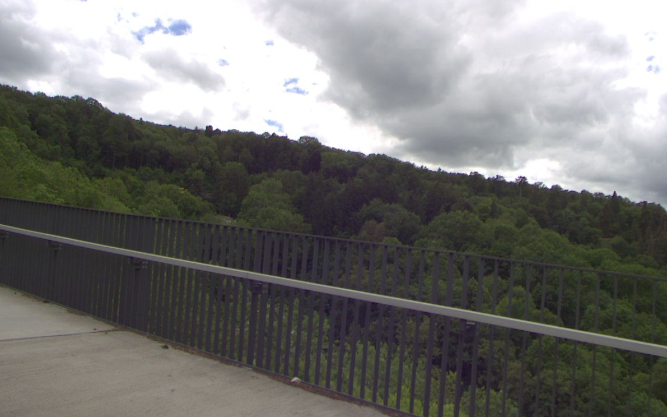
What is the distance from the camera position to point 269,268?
5295 millimetres

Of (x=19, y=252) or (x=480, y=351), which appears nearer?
(x=480, y=351)

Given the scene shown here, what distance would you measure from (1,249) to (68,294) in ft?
7.02

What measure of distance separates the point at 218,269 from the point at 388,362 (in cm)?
3641

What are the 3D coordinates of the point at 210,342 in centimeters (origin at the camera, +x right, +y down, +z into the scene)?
(-504, 530, 2256)

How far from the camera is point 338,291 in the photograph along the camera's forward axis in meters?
4.60

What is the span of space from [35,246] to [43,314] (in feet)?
4.81

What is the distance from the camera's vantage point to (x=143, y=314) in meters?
6.35

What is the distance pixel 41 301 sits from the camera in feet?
25.1

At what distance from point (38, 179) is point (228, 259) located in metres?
68.2

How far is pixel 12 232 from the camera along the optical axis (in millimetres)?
8089

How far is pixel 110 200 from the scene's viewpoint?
3092 inches

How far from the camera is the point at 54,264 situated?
760cm

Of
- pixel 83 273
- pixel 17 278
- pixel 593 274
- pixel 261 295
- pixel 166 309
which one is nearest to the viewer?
pixel 593 274

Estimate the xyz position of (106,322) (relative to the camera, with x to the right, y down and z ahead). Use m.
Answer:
(-2.74, 1.34, 6.71)

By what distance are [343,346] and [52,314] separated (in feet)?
158

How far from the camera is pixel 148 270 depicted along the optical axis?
641cm

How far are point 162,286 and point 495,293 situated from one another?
3.78 m

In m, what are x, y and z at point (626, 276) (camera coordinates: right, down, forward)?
(1.94, 0.43, 3.58)

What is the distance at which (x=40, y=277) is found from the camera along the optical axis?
792 centimetres

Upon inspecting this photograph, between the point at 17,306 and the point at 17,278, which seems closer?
the point at 17,306

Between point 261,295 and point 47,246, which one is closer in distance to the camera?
point 261,295

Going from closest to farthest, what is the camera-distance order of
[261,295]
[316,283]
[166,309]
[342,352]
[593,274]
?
[593,274] → [316,283] → [261,295] → [166,309] → [342,352]
